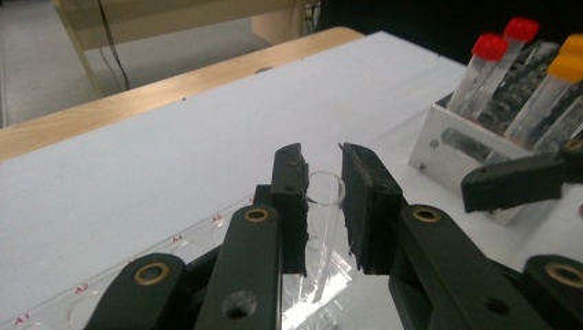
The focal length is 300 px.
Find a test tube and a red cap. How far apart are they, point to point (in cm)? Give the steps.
Test tube: at (565, 68), depth ~ 20.5 cm
Red cap: at (491, 46), depth ~ 21.4 cm
Gap in the image plane ~ 4.9 cm
Depth gap = 21.4 - 20.5 = 0.9 cm
Distance = sqrt(gap in the image plane**2 + depth gap**2) = sqrt(4.9**2 + 0.9**2) = 5.0 cm
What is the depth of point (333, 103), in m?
0.390
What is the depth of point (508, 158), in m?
0.232
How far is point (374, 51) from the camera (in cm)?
50.5
